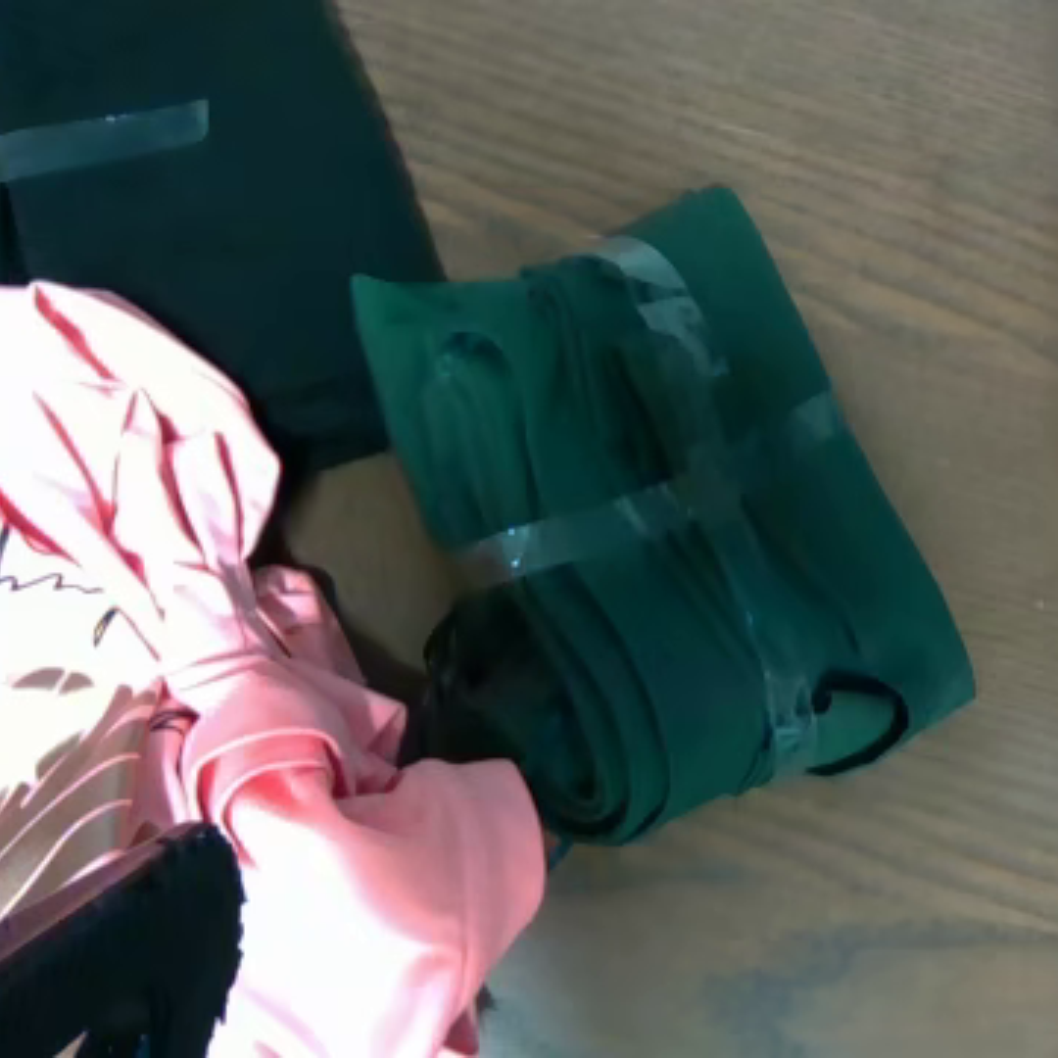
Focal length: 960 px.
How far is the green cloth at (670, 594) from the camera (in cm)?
25.2
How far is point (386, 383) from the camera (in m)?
0.258
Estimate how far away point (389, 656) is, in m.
0.273
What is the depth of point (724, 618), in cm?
24.5
